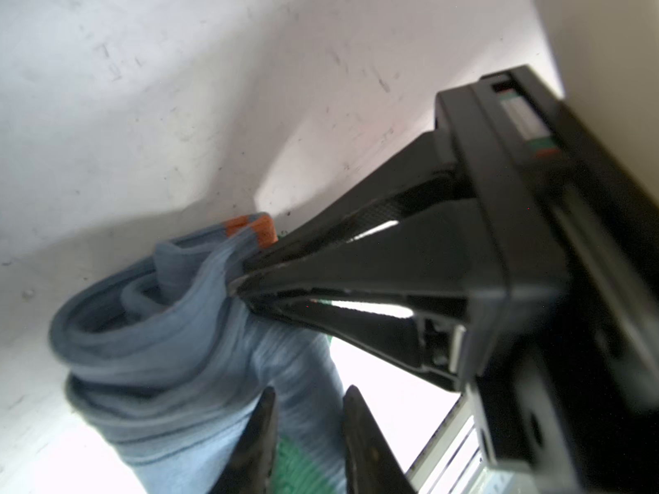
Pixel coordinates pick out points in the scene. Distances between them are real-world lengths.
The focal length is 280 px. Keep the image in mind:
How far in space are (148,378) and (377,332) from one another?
0.239ft

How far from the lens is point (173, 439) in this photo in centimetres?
8.6

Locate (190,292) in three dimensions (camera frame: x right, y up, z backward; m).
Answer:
(-0.042, -0.013, -0.081)

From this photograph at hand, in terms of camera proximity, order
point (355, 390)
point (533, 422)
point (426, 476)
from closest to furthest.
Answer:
point (533, 422), point (355, 390), point (426, 476)

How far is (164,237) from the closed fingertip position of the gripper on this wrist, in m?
0.08

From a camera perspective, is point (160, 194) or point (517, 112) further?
point (160, 194)

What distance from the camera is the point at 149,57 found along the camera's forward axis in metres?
0.09

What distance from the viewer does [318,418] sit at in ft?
0.32

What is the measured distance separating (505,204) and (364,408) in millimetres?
62

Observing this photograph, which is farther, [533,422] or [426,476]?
[426,476]

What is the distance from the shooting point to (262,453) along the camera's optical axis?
0.07 metres

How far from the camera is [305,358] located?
0.10m

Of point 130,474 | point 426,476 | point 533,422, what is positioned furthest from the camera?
point 426,476

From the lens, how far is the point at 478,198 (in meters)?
0.06

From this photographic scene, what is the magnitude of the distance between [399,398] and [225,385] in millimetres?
149

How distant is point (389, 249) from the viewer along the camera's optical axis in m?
0.07

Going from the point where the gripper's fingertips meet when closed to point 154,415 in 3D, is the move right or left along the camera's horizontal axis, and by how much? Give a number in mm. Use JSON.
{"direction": "left", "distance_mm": 45}

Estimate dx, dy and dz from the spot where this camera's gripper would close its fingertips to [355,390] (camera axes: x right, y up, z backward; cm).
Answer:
(1.6, 0.6, 0.4)

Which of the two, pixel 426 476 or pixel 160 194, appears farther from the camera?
pixel 426 476

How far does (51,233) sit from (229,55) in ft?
0.28

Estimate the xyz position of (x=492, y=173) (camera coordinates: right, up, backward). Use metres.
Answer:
(0.036, 0.016, -0.065)

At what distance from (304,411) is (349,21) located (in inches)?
6.07

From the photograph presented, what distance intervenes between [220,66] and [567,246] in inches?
4.63

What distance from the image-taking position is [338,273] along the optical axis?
72 millimetres

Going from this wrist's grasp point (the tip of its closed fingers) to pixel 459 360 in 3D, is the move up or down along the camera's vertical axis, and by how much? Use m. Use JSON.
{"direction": "up", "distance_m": 0.022}

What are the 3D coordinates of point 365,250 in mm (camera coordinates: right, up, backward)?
(9, -1, -71)

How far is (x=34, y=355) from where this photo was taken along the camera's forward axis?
0.291 ft
